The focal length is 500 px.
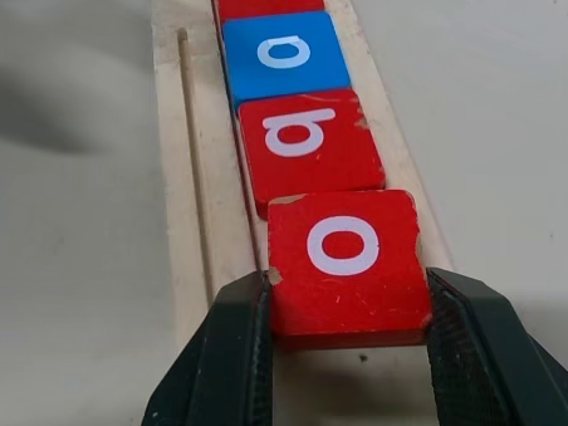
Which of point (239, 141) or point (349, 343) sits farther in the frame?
point (239, 141)

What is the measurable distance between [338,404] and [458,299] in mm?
33

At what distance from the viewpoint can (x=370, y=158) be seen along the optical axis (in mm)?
118

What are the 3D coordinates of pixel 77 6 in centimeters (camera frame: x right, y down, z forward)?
(-6.7, -6.7, 16.4)

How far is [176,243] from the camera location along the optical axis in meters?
0.11

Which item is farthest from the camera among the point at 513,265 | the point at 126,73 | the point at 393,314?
the point at 126,73

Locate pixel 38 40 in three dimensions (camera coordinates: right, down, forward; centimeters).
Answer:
(-7.6, -5.3, 15.6)

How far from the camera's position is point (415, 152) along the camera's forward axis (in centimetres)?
12.8

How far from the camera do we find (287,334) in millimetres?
87

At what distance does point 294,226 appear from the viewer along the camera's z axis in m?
0.10

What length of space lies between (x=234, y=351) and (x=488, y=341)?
1.41 inches

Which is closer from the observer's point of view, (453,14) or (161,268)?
(161,268)

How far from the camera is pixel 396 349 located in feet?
0.33

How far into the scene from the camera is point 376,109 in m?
0.13

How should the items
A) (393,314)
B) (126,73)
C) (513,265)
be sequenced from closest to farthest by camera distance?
(393,314) < (513,265) < (126,73)

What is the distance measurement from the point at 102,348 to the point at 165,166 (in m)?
0.05

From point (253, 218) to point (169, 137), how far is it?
34 mm

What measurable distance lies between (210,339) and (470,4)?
0.14 meters

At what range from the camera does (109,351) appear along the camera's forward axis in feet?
0.34

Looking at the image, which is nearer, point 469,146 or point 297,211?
point 297,211

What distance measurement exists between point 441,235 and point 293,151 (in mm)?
40

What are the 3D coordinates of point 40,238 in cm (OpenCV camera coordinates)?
(-5.8, 0.6, 11.9)

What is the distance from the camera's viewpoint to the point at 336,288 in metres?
0.09
